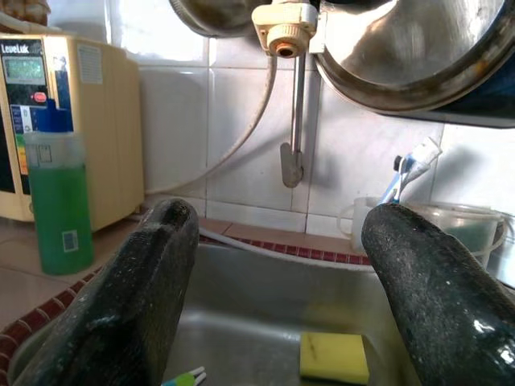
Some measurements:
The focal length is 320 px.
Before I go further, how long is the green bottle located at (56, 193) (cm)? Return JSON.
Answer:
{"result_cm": 21.0}
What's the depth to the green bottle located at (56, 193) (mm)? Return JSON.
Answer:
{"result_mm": 374}
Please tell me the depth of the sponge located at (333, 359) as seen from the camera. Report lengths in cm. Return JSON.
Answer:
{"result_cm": 46.0}
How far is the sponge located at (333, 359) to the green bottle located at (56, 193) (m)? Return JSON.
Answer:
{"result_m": 0.427}
